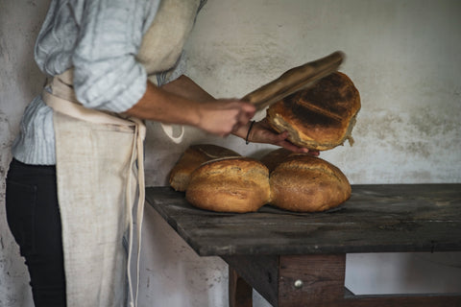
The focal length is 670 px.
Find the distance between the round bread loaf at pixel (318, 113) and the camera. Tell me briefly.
The round bread loaf at pixel (318, 113) sits about 1.91 m away.
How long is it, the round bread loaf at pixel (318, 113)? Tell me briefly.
About 0.26 m.
